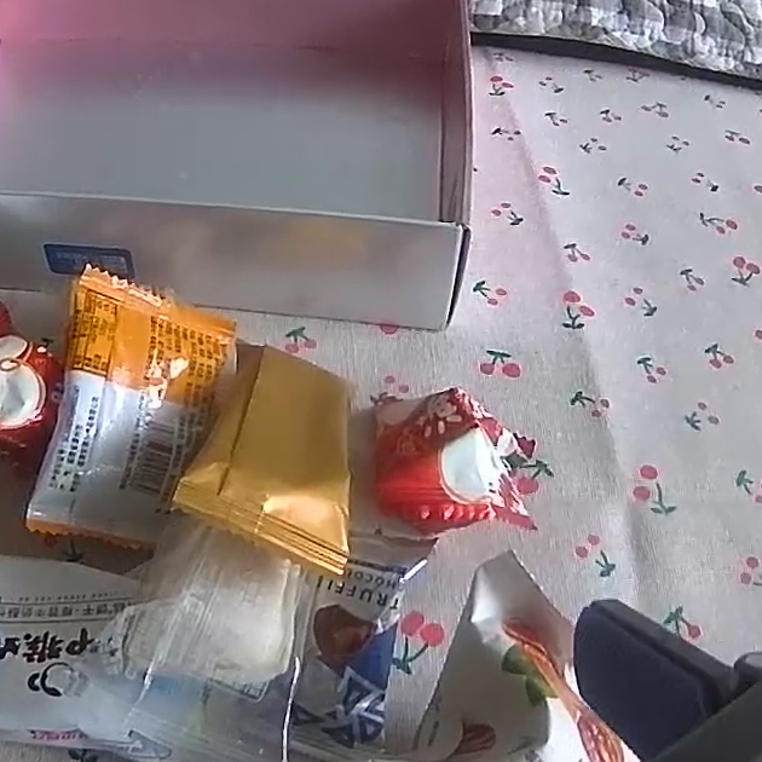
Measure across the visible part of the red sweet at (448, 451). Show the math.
Physical size ≈ 3.7 cm
Edge pixels: (437, 393), (462, 526)
Apparent size = √((462 - 437)² + (526 - 393)²) = 135 px
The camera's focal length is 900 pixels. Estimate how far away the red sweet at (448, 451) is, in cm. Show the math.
Distance = focal length · physical size / apparent size = 900 · 3.7 / 135 = 24.7 cm
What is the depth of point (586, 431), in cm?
28.0
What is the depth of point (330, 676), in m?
0.208
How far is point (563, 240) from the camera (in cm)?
33.9
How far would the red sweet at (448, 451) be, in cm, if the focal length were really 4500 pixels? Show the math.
Distance = focal length · physical size / apparent size = 4500 · 3.7 / 135 = 123.3 cm
